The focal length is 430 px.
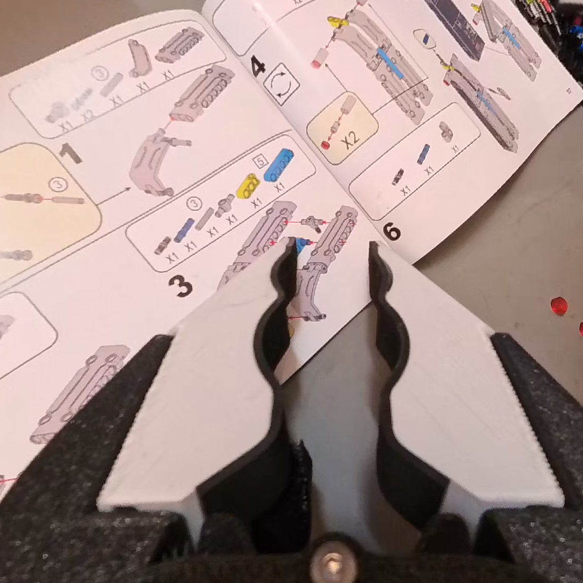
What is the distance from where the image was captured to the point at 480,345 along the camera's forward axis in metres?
0.087

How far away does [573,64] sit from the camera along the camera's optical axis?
24.3 centimetres

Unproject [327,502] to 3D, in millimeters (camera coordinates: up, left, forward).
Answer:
(-68, -13, 140)

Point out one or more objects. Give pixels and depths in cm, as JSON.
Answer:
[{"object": "open instruction booklet", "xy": [326, 83], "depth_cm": 16.8}]

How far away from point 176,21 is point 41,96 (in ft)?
0.183

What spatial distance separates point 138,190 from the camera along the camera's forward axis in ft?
0.475

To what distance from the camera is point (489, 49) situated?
8.54 inches

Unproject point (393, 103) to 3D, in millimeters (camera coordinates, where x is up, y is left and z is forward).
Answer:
(77, -44, 174)

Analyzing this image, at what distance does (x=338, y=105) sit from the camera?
0.168 meters

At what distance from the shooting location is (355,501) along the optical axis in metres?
0.142

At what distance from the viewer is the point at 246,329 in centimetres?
9.7

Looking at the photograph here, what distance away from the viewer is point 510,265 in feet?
0.622
